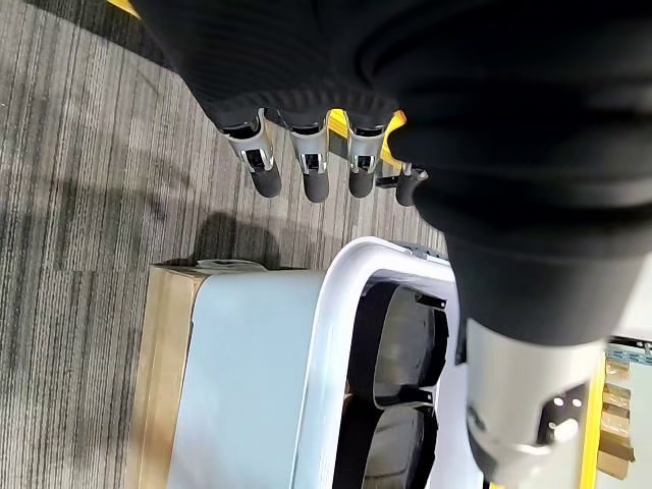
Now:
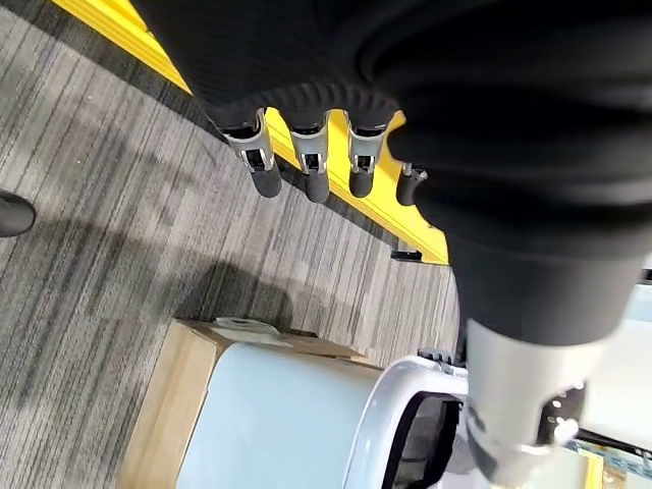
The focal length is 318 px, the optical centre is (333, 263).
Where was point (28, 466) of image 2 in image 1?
[36, 420]
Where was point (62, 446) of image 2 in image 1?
[67, 399]
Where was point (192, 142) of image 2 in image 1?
[125, 69]
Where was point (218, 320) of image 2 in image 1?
[200, 262]
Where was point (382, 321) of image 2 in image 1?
hidden
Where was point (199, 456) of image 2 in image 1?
[193, 383]
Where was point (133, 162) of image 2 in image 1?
[64, 99]
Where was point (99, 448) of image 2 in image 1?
[105, 396]
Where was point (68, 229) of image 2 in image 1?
[12, 181]
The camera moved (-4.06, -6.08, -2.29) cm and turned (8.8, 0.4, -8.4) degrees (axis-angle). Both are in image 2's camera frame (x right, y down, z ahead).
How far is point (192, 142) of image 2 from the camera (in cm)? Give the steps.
In image 1: (125, 69)
Lens distortion: small
Corrected for the turn = (125, 69) rotated by (-8.8, -0.4, 8.4) degrees = (164, 105)
Parallax in y = 105 − 142 = -37 px
Pixels from centre = 105 − 263 = -158 px
Depth = (focal length × move down − pixels from centre × move ahead) ÷ parallax = (318 × (-6.08) − (-158) × (-2.29)) ÷ (-37) = (-1933.44 − 361.82) ÷ (-37) = -2295.26 ÷ (-37) = 62.0 cm
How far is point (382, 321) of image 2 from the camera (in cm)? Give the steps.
In image 1: hidden, so can't triangulate
Estimated depth ≈ 114.6 cm
